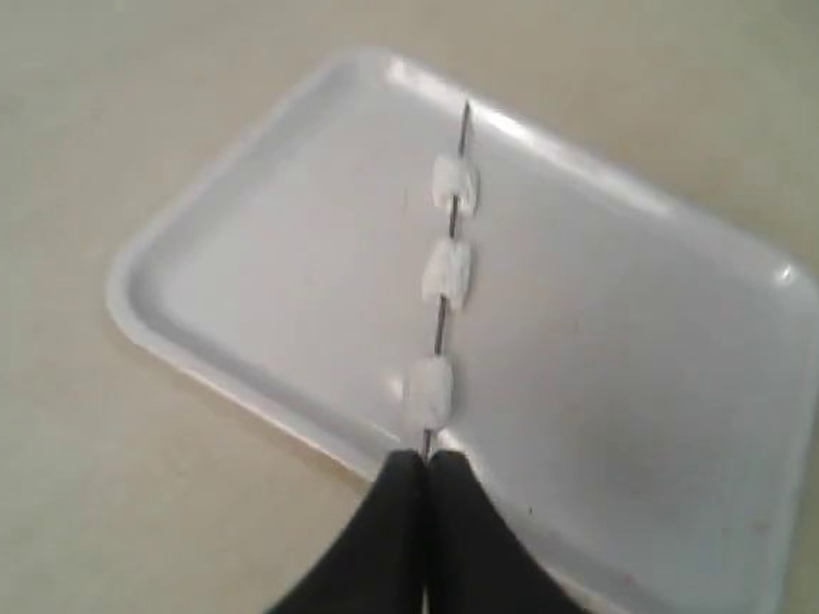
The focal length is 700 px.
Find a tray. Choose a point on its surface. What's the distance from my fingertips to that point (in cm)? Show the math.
Where the fingertips would meet: at (430, 500), depth ≈ 12.0 cm
Tray: at (638, 347), depth ≈ 29.6 cm
Forward = object depth − fingertip depth = 29.6 − 12.0 = 17.6 cm
Right of the fingertips ≈ 9.0 cm
Down from the fingertips ≈ -1.7 cm
Distance = √(forward² + right² + down²) = √(17.6² + 9.0² + (-1.7)²) = 19.8 cm
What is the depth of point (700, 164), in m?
0.368
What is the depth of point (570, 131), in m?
0.359
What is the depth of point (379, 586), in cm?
7.6
